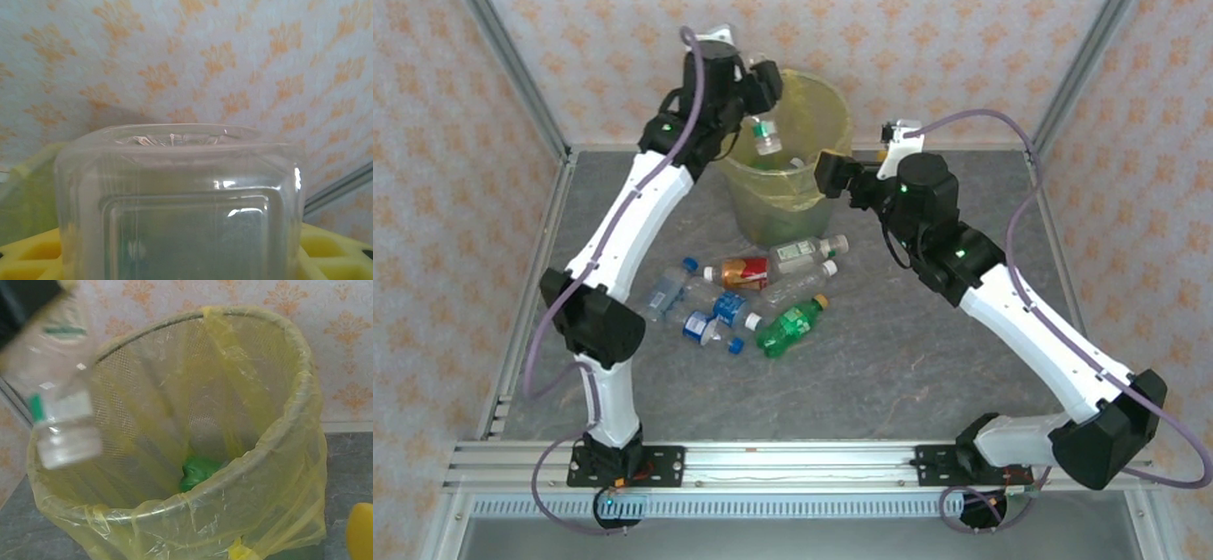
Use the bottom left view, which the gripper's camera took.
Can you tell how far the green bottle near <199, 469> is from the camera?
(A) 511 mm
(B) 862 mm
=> (A) 511 mm
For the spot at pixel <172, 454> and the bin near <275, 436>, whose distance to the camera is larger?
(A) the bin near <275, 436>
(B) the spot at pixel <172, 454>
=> (B) the spot at pixel <172, 454>
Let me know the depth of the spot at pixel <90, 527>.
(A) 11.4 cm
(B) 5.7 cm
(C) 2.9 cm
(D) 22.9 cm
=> (D) 22.9 cm
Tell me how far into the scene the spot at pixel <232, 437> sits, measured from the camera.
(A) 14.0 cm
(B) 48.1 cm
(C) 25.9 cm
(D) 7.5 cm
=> (B) 48.1 cm
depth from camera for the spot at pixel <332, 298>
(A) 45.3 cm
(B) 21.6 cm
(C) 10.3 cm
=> (A) 45.3 cm
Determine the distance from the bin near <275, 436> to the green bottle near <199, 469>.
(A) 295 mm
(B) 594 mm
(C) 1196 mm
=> (A) 295 mm
